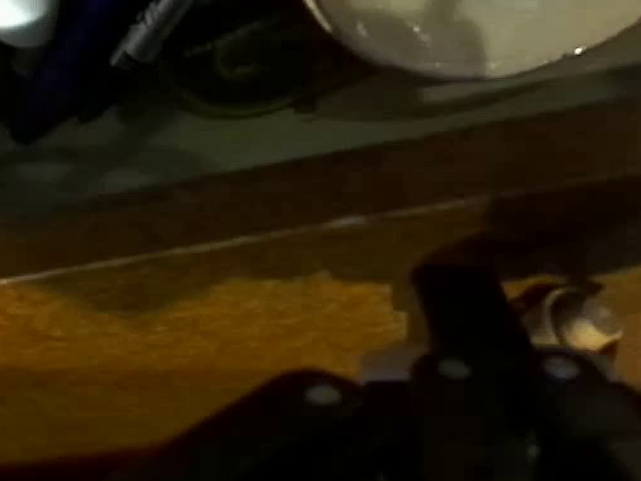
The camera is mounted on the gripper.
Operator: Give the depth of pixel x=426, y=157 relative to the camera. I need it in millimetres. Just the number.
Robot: 157
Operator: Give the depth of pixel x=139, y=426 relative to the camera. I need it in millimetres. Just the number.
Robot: 230
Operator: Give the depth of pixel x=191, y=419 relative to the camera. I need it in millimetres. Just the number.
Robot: 226
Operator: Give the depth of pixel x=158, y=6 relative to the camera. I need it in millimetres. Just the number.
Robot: 230
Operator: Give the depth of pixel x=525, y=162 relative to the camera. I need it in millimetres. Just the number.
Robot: 152
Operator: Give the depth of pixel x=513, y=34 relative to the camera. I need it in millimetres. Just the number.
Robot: 218
